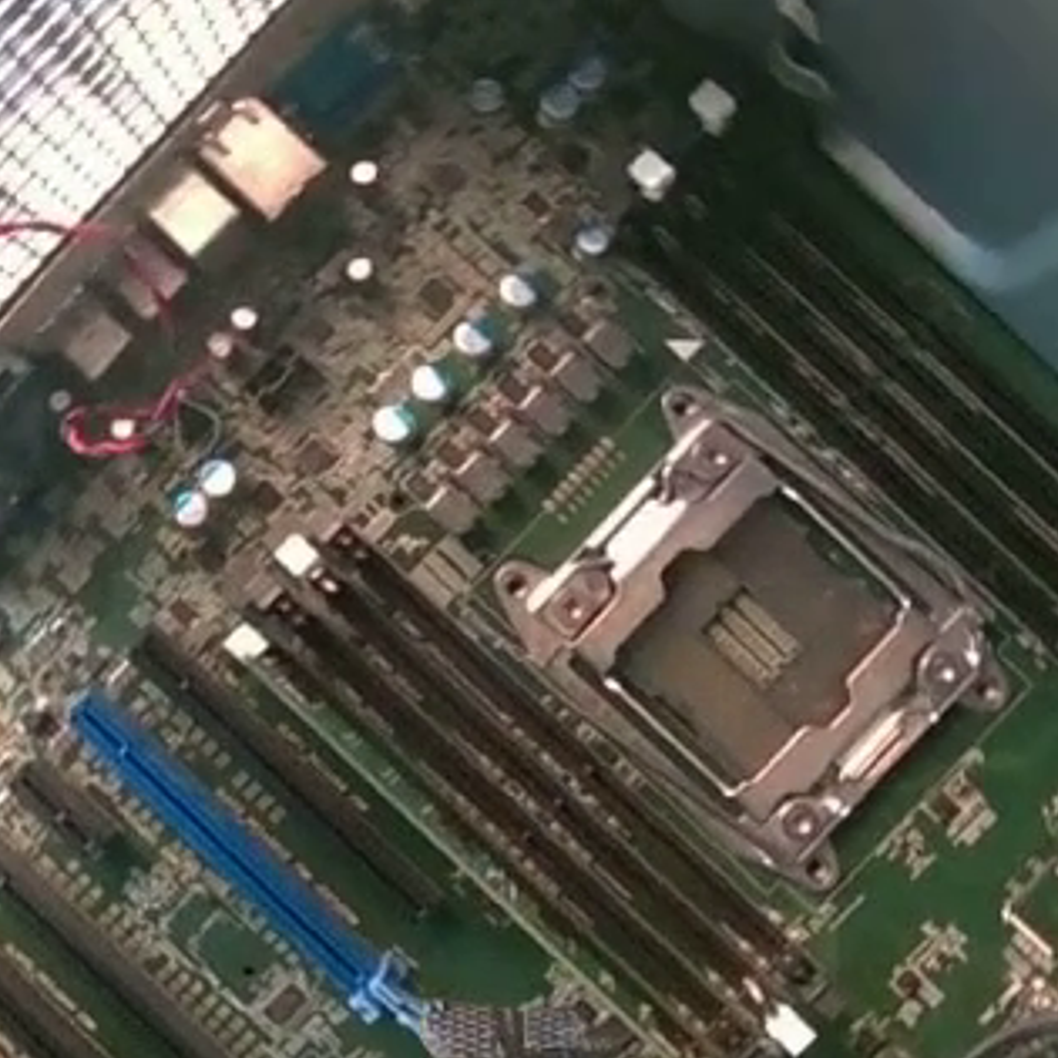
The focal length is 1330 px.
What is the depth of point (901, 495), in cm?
30.1
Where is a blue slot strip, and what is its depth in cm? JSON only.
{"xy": [367, 979], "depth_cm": 29.7}
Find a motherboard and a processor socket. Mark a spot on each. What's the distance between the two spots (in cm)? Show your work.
Motherboard: at (576, 602), depth ≈ 30.2 cm
Processor socket: at (770, 629), depth ≈ 30.4 cm
Offset in the image plane ≈ 4.5 cm
Depth offset = 30.4 − 30.2 = 0.2 cm
Total distance = √(offset in the image plane² + depth offset²) = √(4.5² + 0.2²) = 4.5 cm
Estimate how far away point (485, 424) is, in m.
0.308
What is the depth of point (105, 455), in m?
0.313
